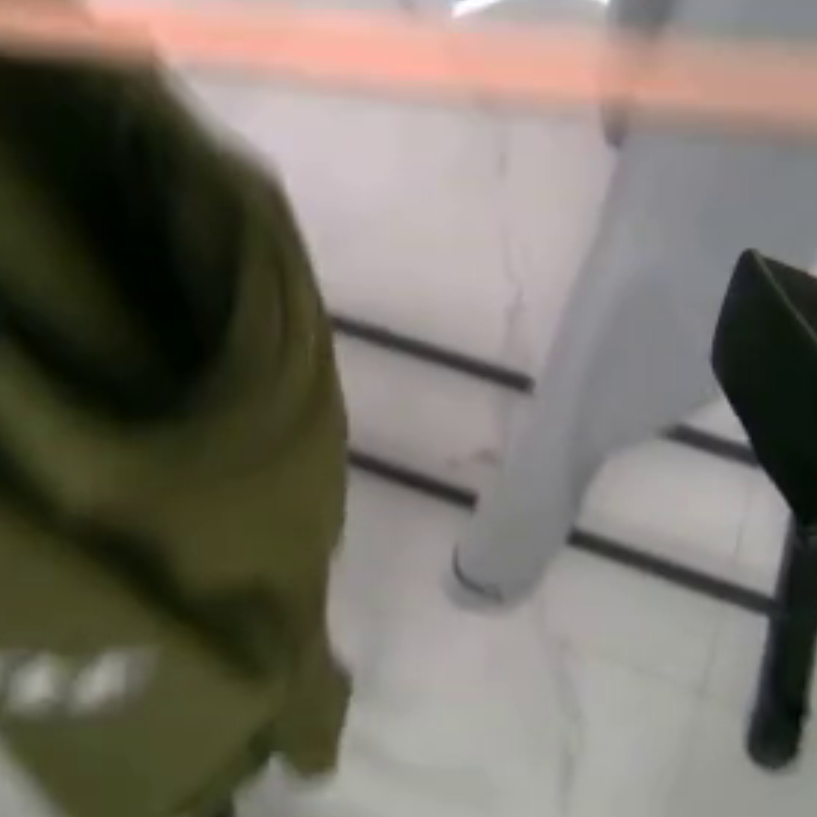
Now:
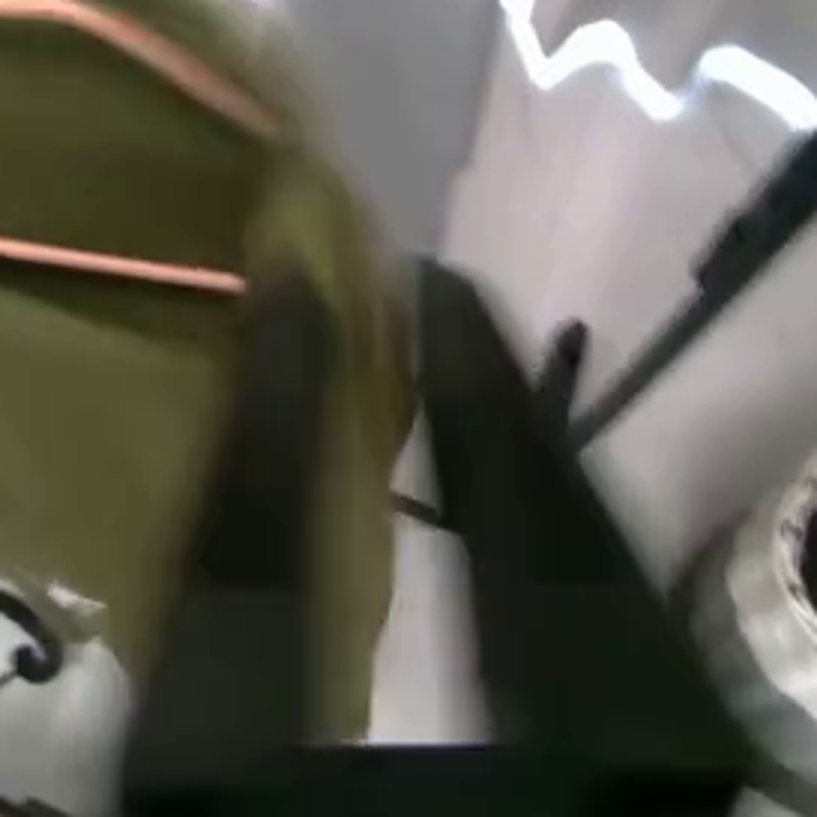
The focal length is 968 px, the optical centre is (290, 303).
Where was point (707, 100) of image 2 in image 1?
out of view
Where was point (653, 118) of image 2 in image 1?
out of view
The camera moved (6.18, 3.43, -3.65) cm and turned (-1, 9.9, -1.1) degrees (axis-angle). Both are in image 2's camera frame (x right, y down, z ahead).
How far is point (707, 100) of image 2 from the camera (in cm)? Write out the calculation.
Match in image 1: out of view, so can't triangulate
Depth: about 130.0 cm
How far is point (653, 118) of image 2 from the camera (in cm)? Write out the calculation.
Match in image 1: out of view, so can't triangulate
Depth: about 128.9 cm
